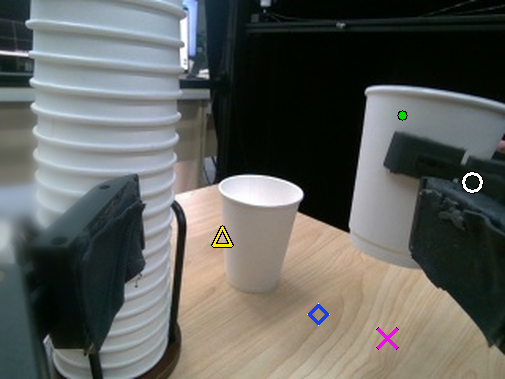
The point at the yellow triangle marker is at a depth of 19.1 inches.
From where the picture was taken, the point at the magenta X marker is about 12.8 inches away.
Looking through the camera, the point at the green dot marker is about 8.1 inches away.
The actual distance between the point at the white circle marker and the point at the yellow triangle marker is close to 13.8 inches.
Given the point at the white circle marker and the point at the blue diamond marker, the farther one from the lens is the point at the blue diamond marker.
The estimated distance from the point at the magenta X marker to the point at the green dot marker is 8.7 inches.
